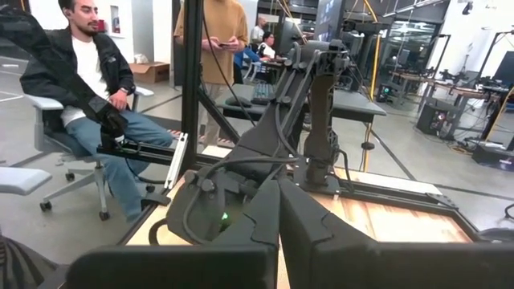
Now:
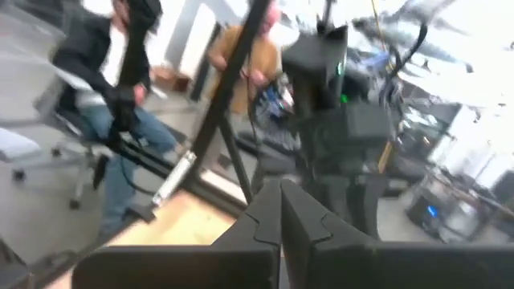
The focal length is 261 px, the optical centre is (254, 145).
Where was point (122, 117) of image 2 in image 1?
[111, 123]
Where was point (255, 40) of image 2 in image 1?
[203, 3]
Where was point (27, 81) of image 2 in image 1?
[16, 119]
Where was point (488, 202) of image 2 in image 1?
[496, 90]
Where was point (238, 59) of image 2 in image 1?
[193, 28]
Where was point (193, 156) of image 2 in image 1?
[186, 136]
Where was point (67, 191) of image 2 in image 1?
[95, 206]
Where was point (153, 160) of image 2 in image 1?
[154, 151]
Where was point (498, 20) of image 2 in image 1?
out of view
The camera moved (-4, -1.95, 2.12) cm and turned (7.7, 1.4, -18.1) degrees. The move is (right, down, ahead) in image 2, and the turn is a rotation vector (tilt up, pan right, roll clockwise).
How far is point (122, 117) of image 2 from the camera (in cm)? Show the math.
Same point in image 1: (111, 123)
Lens distortion: small
With the camera's turn undone = (111, 123) rotated by (-7.7, -1.4, 18.1) degrees = (113, 113)
Shift in x = 113 - 122 = -9 px, too small to triangulate
Estimated depth ~ 70.7 cm
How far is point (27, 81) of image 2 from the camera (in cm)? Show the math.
Same point in image 1: (16, 119)
Lens distortion: small
With the camera's turn undone = (16, 119) rotated by (-7.7, -1.4, 18.1) degrees = (24, 80)
Shift in x = 24 - 27 = -3 px, too small to triangulate
Estimated depth ~ 292.2 cm
